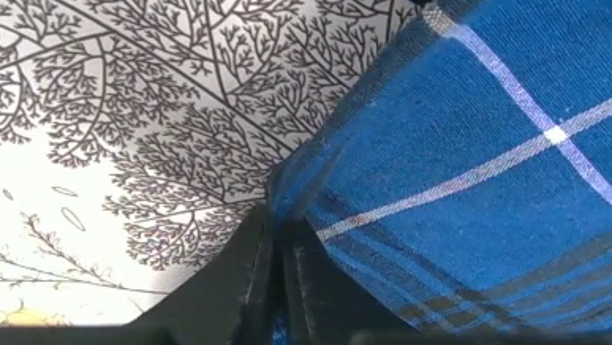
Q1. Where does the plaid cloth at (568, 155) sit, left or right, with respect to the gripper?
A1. right

